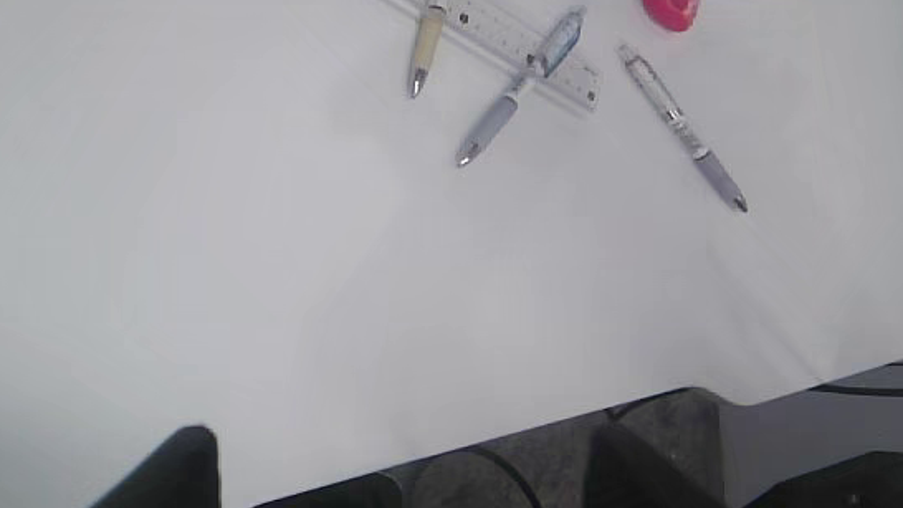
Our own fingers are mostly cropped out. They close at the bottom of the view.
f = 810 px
Please state the horizontal and vertical adjustment that aligns the gripper's axis with the ruler. Use a full sentence.
In the plane perpendicular to the gripper's axis, the tool must move to align with the ruler by 61 mm right and 30 mm up.

How far into the scene is the ruler, counting from the camera? Use a full sentence.
The ruler has a depth from the camera of 506 mm.

